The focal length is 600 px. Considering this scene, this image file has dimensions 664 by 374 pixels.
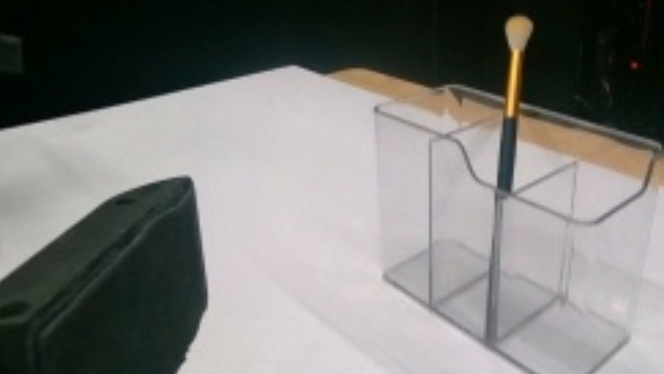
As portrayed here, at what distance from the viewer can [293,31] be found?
1.492 m

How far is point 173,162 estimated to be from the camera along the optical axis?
51.4 centimetres

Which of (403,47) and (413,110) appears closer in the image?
(413,110)

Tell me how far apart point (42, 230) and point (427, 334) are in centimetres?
27.4

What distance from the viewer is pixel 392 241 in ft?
1.056

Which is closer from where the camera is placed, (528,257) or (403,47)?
(528,257)

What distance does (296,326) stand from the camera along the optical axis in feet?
1.023

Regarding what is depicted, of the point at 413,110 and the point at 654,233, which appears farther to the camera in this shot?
the point at 654,233

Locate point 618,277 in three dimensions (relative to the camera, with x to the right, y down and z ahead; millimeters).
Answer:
(122, 39, 240)

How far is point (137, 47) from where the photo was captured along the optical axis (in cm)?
122.5

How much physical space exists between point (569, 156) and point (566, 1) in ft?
4.730

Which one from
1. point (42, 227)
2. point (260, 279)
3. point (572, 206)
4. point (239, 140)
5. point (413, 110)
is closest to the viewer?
point (572, 206)

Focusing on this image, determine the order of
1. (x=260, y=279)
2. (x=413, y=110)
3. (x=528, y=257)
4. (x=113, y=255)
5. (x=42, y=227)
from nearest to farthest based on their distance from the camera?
1. (x=113, y=255)
2. (x=528, y=257)
3. (x=413, y=110)
4. (x=260, y=279)
5. (x=42, y=227)

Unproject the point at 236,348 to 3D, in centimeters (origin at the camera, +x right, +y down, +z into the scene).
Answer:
(-4.5, 7.8, 30.1)

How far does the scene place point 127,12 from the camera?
1.193 meters

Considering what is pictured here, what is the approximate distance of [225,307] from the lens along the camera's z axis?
1.089ft

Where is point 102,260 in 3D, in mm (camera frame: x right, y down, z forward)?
(-26, 8, 73)

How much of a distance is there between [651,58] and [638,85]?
104 mm

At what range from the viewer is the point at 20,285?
0.223 feet

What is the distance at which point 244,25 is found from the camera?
138.7cm

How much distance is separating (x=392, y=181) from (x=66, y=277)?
24.3 cm

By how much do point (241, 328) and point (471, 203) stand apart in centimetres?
13.6

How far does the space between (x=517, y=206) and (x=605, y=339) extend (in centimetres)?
7.9
